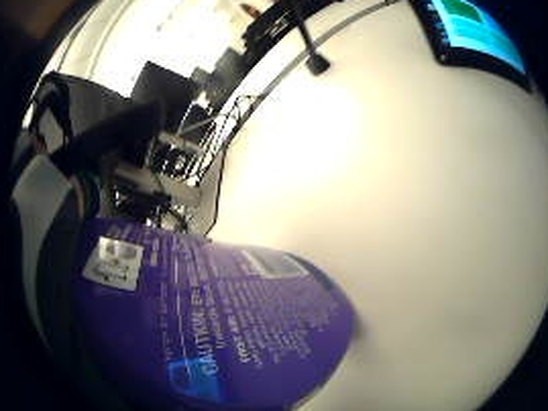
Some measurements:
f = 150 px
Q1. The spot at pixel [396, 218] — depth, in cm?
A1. 6.7 cm

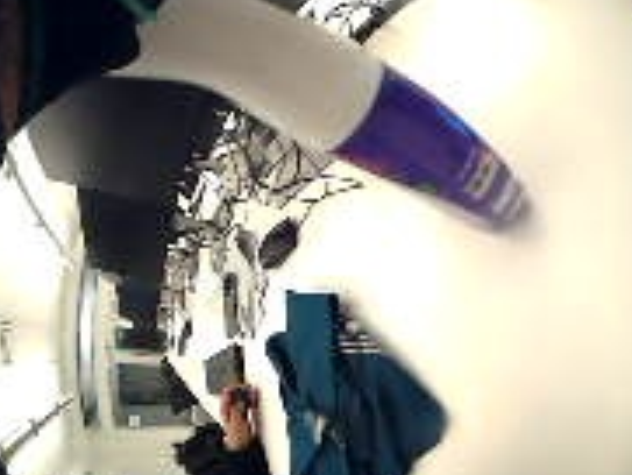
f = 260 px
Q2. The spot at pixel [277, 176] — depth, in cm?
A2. 55.5 cm

